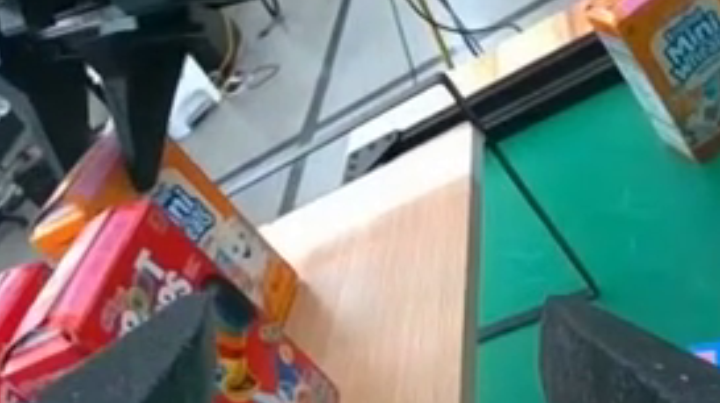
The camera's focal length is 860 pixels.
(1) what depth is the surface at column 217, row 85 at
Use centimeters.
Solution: About 428.7 cm
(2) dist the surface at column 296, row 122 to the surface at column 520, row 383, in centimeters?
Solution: About 304.5 cm
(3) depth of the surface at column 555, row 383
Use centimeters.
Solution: About 10.4 cm
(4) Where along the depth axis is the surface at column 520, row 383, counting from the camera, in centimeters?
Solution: About 52.2 cm
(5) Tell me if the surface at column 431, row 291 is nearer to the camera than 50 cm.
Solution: Yes
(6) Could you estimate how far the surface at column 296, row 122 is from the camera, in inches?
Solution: About 138.3 in
